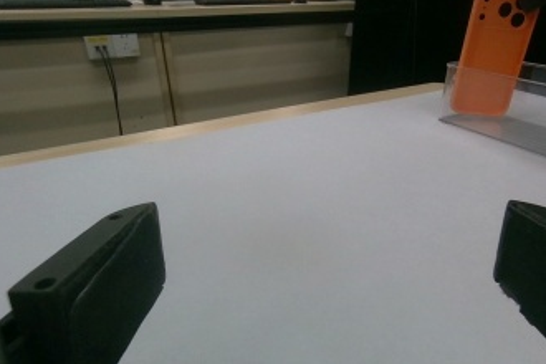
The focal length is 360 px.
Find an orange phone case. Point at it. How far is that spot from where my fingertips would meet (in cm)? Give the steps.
Where the fingertips would meet: at (326, 214), depth: about 11.2 cm
Orange phone case: at (500, 25), depth: about 42.6 cm
Ahead = object depth - fingertip depth = 42.6 - 11.2 = 31.4 cm
Right of the fingertips: about 23.9 cm
Down from the fingertips: about -20.8 cm
Distance = sqrt(ahead^2 + right^2 + down^2) = sqrt(31.4^2 + 23.9^2 + (-20.8)^2) = 44.6 cm
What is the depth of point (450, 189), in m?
0.32
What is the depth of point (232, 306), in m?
0.20
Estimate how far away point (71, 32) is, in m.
1.15
